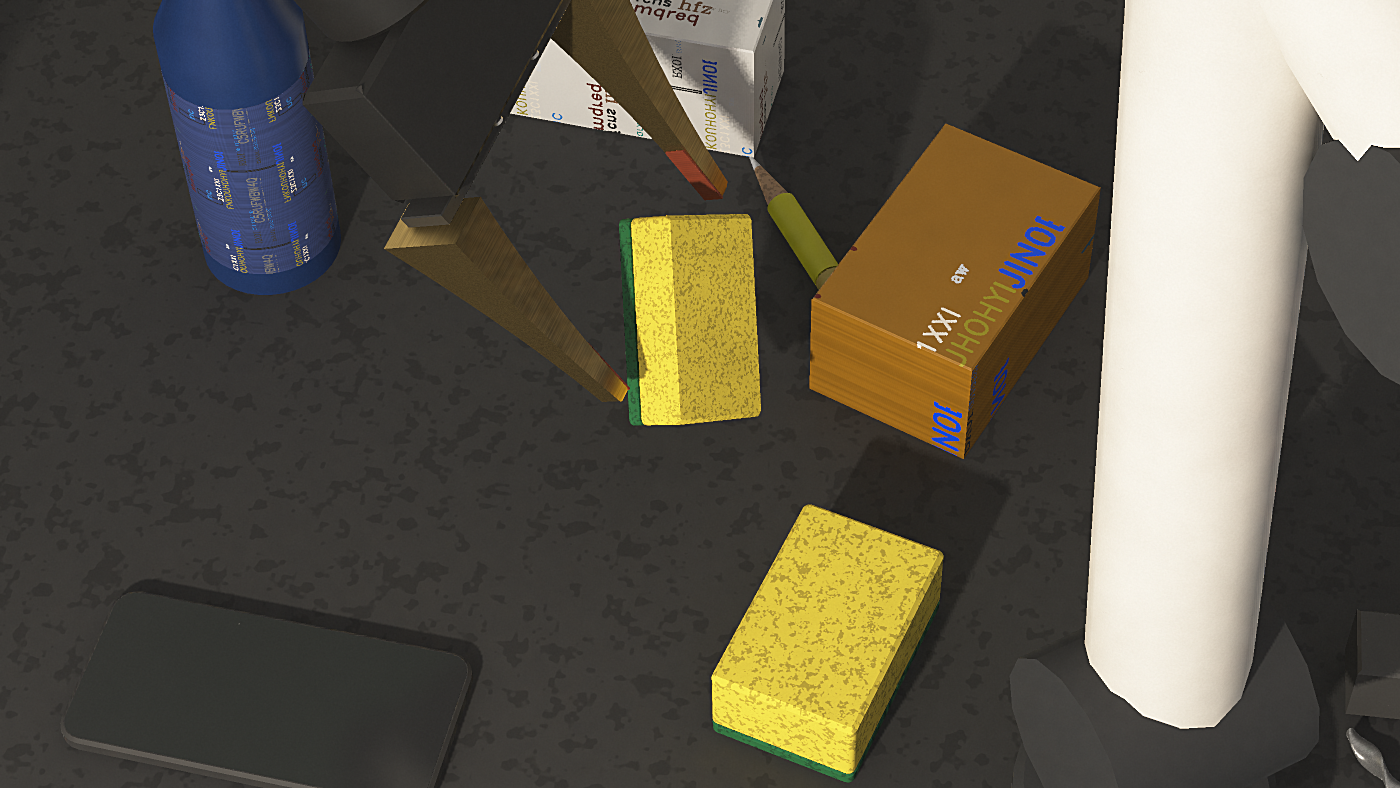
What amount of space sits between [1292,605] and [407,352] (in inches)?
16.21

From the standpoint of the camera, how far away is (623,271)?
1177mm

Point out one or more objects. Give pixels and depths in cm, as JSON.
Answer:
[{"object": "phone", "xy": [264, 698], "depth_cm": 117.1}, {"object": "sponge", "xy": [827, 642], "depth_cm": 114.6}]

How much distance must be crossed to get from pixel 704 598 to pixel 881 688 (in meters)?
0.103

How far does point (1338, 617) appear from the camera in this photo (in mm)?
1197

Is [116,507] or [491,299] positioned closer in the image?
[491,299]

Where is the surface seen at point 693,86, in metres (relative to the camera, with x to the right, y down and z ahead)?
(-0.003, -0.146, 1.340)

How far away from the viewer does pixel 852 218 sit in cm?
134.3

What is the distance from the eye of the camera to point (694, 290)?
3.843ft

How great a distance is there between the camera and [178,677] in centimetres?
117.8

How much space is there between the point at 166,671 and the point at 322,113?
0.879ft

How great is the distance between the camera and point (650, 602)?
120.8 cm

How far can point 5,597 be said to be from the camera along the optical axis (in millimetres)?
1215

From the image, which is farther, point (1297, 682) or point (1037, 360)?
point (1037, 360)

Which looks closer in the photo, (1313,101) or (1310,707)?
(1313,101)

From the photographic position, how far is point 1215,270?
0.855 m

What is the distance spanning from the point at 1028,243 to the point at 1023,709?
10.03 inches

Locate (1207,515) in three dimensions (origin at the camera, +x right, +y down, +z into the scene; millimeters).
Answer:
(168, 40, 937)
